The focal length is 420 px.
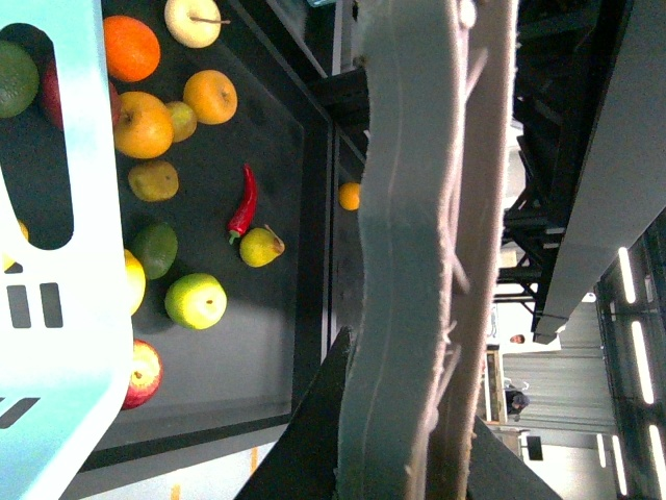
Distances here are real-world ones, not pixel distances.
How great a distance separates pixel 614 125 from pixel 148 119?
1.644ft

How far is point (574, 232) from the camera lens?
26.01 inches

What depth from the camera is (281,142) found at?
0.921 meters

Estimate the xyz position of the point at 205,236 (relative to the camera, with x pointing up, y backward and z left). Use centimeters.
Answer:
(2.8, -66.7, 20.5)

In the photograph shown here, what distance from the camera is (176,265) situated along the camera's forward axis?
1.990 feet

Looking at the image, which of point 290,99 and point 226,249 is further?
point 290,99

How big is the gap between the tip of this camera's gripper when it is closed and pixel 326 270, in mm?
825

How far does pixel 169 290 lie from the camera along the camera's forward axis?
0.576 meters

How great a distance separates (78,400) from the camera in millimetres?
205

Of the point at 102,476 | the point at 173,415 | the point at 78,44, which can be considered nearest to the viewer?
the point at 78,44

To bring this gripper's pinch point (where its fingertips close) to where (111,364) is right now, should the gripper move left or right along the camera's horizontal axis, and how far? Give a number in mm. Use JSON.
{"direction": "left", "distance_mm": 126}

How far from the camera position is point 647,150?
389 mm

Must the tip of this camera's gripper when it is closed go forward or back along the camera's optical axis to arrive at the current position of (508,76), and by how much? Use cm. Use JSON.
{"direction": "back", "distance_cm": 4.0}

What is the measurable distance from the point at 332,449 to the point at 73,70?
0.218 metres

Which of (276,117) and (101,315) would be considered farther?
(276,117)

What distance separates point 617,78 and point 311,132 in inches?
30.44

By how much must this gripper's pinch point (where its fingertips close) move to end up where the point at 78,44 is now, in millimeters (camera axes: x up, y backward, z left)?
(122, -96, 131)

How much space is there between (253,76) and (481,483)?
2.912ft

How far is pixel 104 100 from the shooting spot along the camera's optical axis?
0.672ft

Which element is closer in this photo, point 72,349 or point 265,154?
point 72,349

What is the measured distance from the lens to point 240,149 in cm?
77.8

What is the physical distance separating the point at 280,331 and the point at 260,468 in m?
0.808

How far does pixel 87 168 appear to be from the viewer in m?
0.206

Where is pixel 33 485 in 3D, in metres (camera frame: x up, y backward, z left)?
(-0.091, -0.161, 0.117)

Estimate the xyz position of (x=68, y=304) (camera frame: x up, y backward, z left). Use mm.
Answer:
(-27, -218, 140)

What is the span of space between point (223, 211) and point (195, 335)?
0.707 feet

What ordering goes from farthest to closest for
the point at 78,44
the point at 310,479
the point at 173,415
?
the point at 173,415
the point at 78,44
the point at 310,479
